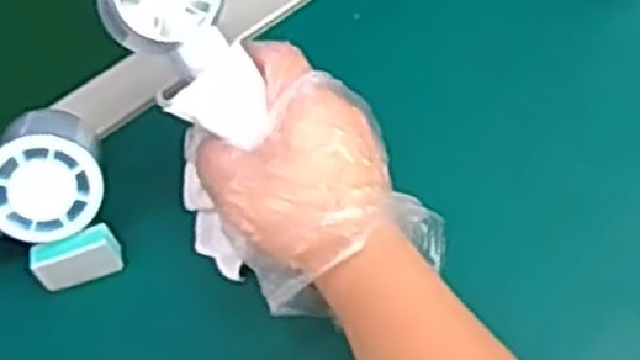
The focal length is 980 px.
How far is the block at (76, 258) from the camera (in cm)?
52.5
